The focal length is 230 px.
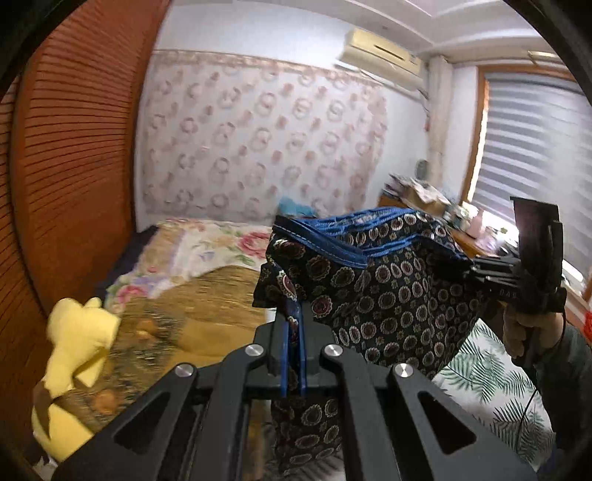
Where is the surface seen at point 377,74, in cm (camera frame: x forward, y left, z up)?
(165.6, -81.8, 167.8)

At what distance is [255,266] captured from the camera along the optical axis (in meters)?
1.03

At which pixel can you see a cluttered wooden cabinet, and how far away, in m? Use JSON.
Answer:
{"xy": [418, 195], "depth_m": 1.728}

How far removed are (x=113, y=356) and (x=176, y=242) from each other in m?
0.93

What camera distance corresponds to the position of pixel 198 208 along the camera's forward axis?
1938 mm

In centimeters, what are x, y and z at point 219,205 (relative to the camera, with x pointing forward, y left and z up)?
(197.6, 68.6, 35.8)

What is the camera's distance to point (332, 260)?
12.8 cm

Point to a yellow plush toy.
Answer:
[77,337]

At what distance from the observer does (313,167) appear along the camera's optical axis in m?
2.02

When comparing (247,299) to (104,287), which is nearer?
(247,299)

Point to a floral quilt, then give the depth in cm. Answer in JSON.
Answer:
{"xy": [218, 244], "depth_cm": 114.8}

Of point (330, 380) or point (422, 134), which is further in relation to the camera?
point (422, 134)

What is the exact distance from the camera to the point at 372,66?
61.20 inches

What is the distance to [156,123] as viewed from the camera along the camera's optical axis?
151.4 cm

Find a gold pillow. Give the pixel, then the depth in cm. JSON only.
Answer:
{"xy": [199, 307], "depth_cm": 27.5}

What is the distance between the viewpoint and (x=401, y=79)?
1.63 metres

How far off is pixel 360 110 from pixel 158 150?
1897 millimetres

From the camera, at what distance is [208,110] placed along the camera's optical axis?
5.217 ft

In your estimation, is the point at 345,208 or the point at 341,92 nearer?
the point at 341,92

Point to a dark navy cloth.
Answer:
[392,292]

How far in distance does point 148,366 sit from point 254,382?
0.669 ft

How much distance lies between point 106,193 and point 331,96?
1.92m
